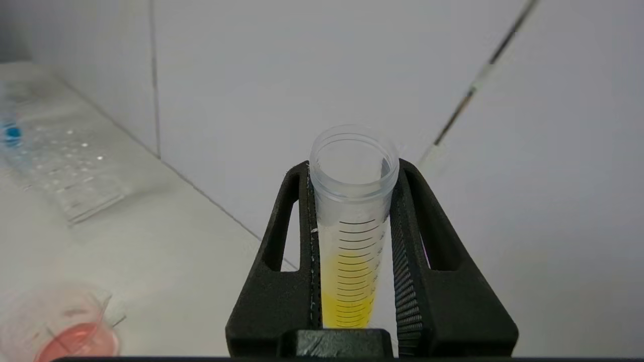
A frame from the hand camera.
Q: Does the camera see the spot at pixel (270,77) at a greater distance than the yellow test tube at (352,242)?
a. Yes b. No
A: a. Yes
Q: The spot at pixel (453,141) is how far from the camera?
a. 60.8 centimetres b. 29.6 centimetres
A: b. 29.6 centimetres
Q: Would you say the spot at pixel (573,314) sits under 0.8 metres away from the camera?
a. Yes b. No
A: a. Yes
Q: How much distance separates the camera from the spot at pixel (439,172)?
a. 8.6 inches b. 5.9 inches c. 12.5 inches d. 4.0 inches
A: c. 12.5 inches
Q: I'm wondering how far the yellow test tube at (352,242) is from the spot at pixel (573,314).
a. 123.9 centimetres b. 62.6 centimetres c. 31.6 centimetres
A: c. 31.6 centimetres
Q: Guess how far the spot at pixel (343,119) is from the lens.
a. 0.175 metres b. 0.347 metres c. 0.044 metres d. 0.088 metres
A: b. 0.347 metres
